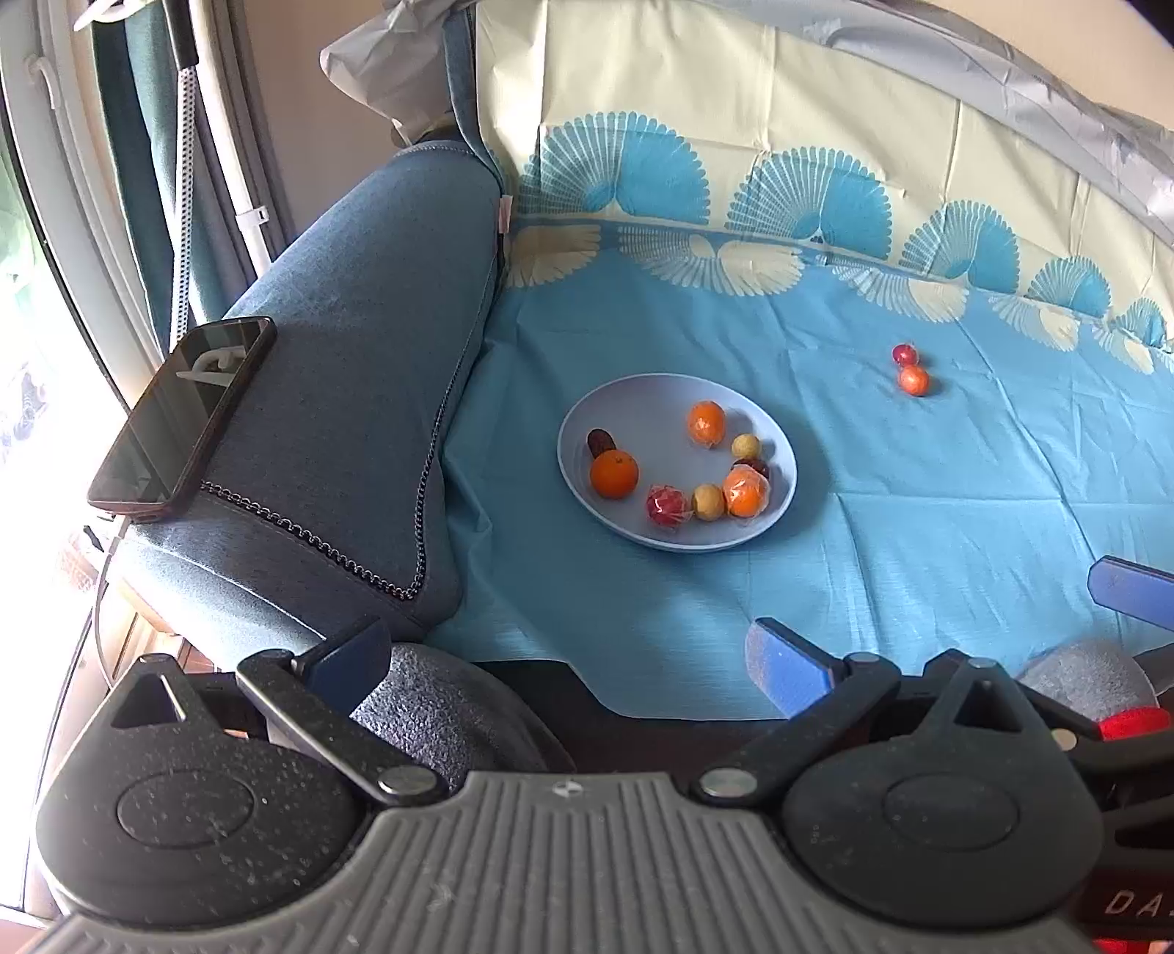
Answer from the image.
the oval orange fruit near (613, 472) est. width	0.038 m
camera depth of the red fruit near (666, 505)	0.402 m
